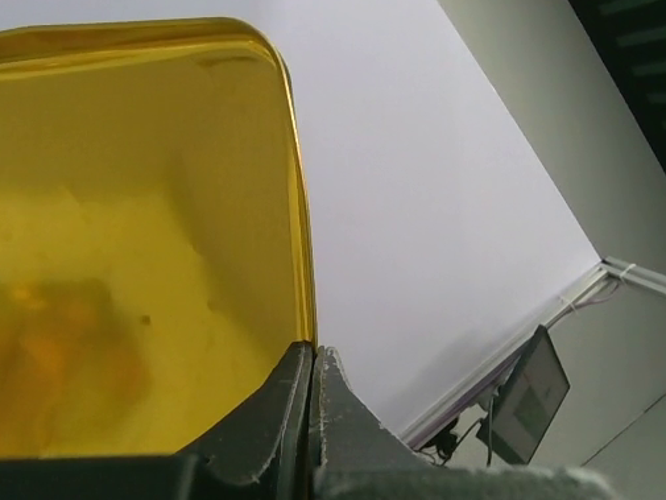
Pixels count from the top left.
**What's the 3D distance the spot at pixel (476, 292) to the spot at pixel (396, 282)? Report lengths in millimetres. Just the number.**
150

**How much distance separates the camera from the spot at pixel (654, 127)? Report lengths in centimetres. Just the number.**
243.5

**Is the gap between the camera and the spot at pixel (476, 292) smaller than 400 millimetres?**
no

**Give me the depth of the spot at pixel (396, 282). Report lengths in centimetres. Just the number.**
86.6

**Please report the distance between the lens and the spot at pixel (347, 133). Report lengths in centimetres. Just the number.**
80.5

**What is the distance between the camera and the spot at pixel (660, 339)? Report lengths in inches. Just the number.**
103.0

